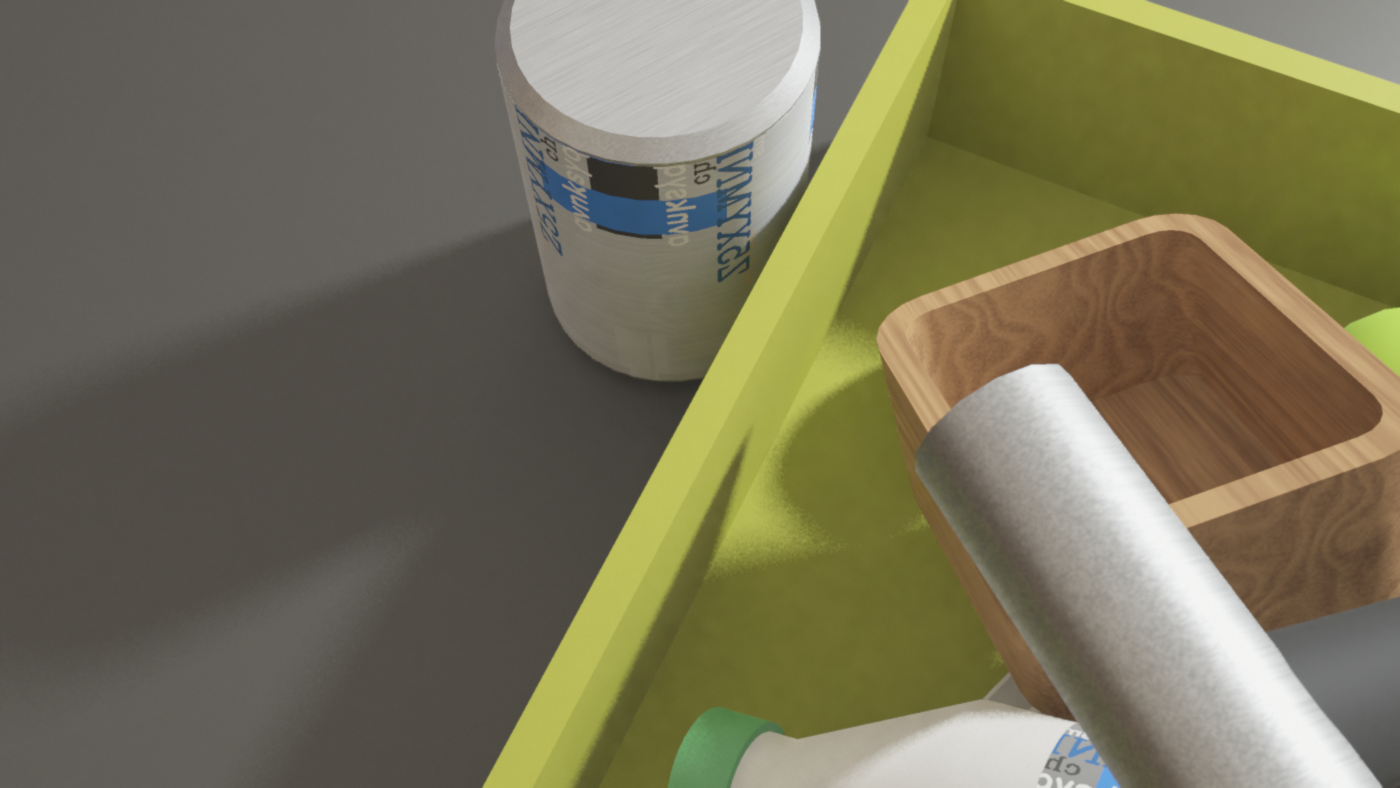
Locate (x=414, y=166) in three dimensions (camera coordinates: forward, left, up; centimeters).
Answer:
(42.0, 8.9, 7.1)

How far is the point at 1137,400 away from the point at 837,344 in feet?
0.289

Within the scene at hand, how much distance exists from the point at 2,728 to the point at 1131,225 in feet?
1.008

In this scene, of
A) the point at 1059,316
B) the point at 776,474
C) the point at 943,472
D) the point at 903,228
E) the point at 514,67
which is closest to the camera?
the point at 943,472

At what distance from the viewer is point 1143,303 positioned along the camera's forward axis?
323 mm

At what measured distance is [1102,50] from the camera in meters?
0.357

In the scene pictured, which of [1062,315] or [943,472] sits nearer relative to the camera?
[943,472]

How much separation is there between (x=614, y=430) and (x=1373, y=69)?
0.272m

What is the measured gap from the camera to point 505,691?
34.5 cm

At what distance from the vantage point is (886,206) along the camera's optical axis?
396 mm

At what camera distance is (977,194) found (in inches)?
16.08

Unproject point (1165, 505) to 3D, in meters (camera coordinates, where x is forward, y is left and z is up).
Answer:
(0.183, -0.063, -0.015)

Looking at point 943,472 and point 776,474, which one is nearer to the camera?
point 943,472

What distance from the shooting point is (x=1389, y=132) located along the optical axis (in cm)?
33.7

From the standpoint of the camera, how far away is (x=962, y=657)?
1.128 ft

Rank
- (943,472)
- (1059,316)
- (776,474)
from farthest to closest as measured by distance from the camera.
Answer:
(776,474) → (1059,316) → (943,472)

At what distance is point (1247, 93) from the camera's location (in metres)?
0.347

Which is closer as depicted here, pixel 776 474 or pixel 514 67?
pixel 514 67

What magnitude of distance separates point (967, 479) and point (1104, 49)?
0.209m

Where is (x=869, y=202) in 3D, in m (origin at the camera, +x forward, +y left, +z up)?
(0.363, -0.046, 0.052)

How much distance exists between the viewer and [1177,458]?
1.031ft

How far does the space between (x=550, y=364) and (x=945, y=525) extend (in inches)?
5.41

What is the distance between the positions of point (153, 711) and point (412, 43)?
0.225 meters
